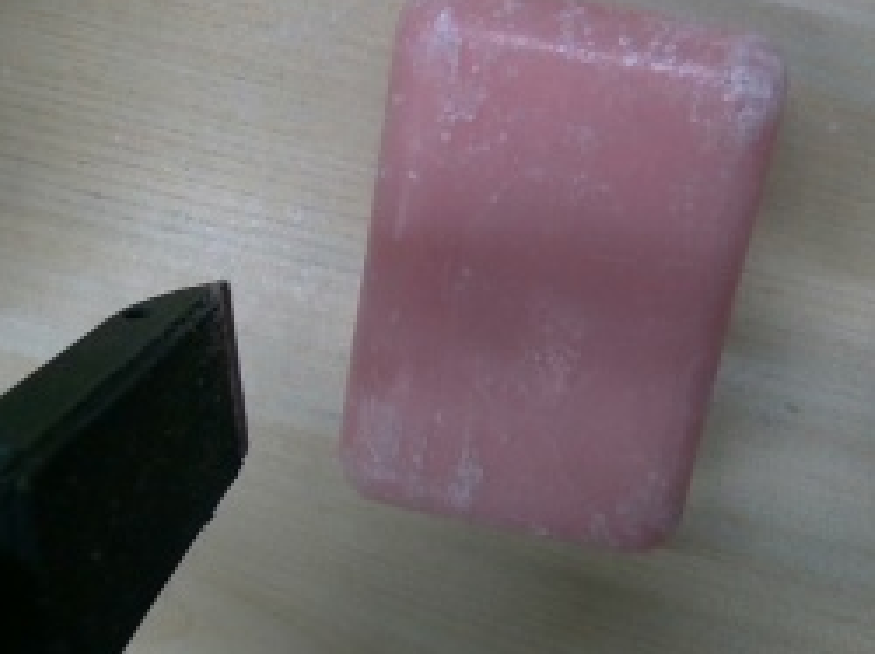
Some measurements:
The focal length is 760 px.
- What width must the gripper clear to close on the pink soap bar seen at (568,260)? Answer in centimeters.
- 5 centimetres
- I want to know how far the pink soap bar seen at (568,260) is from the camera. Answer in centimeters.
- 10 centimetres
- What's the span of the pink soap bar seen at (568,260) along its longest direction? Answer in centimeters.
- 7 centimetres
